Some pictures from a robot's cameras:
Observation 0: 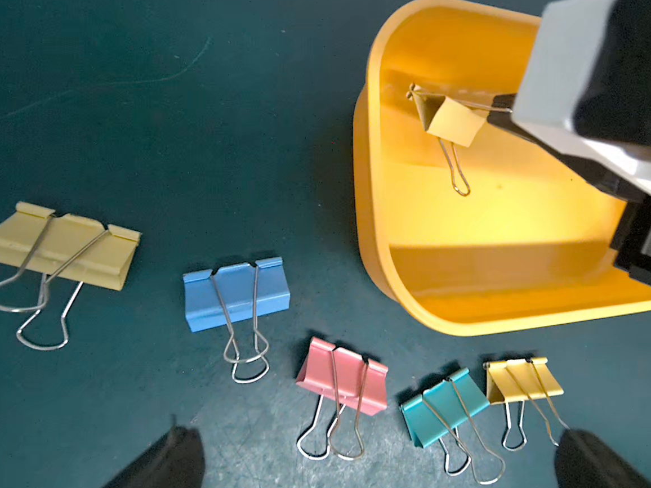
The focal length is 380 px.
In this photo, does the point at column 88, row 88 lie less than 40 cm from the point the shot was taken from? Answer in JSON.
{"value": true}
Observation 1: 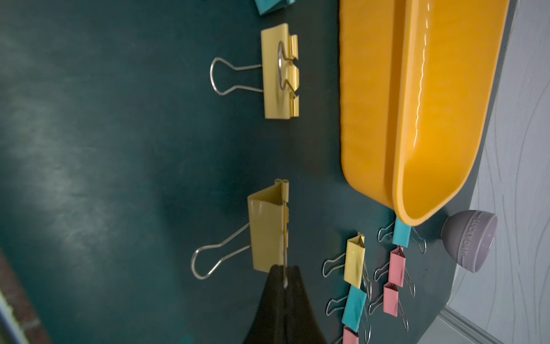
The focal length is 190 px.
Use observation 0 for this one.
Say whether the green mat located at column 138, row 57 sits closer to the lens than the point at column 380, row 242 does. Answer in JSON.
{"value": false}
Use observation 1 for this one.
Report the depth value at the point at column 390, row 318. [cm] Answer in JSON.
{"value_cm": 36.3}
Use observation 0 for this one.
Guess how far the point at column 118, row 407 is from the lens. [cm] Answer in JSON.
{"value_cm": 20.4}
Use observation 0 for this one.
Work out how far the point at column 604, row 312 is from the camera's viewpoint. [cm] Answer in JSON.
{"value_cm": 19.5}
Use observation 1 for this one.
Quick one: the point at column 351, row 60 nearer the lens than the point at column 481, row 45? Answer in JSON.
{"value": true}
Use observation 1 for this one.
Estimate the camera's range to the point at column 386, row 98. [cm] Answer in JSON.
{"value_cm": 14.4}
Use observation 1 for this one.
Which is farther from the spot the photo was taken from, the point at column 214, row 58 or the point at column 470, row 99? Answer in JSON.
{"value": "point at column 470, row 99"}
